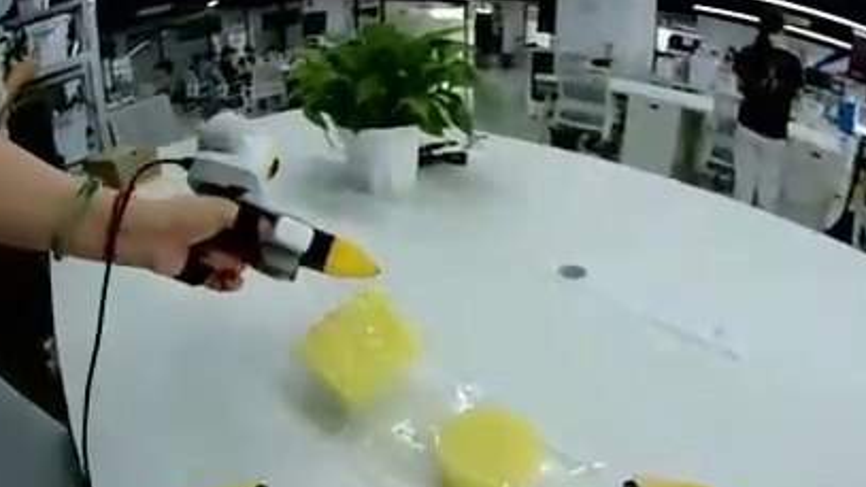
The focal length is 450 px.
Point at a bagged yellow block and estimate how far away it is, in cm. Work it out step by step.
Location: (360, 347)
Edge pixels: (330, 316), (396, 382)
Size in pixels = sqrt((396 - 330)^2 + (382 - 316)^2) = 93 px
True size: about 8.8 cm
Depth = focal length * true size / size in pixels = 450 * 8.8 / 93 = 42.6 cm
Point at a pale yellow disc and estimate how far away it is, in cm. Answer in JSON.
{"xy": [488, 449], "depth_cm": 30.4}
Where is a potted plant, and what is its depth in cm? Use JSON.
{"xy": [384, 86], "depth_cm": 71.8}
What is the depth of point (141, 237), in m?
0.29
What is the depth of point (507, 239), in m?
0.68
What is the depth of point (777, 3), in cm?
366.0
